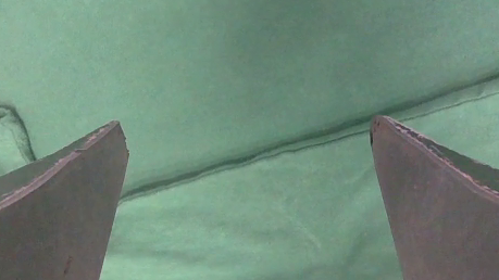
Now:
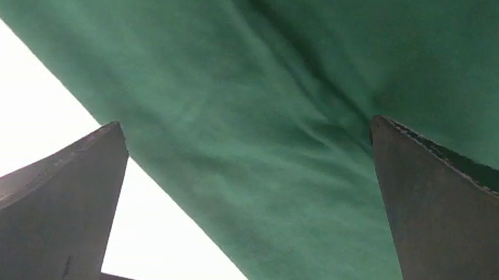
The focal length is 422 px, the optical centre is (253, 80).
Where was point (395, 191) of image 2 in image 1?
on the gripper
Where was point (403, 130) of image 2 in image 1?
on the gripper
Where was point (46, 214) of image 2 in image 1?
on the gripper
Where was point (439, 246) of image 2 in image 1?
on the gripper
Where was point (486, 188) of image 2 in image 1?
on the gripper
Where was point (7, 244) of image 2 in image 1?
on the gripper
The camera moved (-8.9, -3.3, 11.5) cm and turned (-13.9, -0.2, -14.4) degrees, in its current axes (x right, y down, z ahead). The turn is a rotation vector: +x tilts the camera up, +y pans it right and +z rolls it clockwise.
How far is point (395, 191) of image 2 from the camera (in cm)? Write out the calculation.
Match in image 1: it moves with the camera, so can't triangulate
Estimated depth ≈ 12.4 cm
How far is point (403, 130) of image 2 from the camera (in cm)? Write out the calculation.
Match in image 1: it moves with the camera, so can't triangulate
Estimated depth ≈ 12.6 cm
